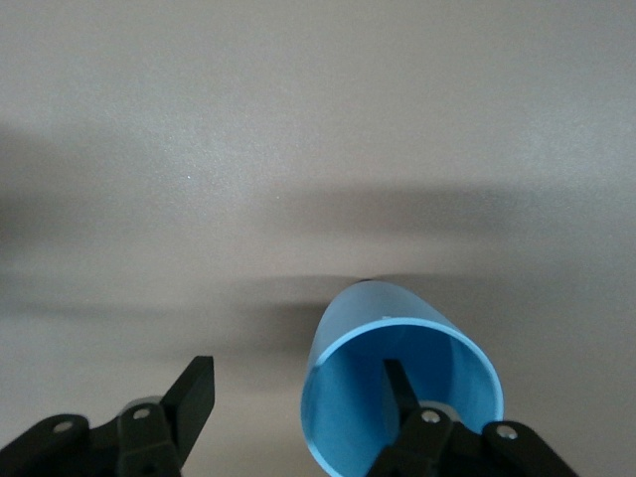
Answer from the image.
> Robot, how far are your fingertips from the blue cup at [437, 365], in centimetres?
9 cm.
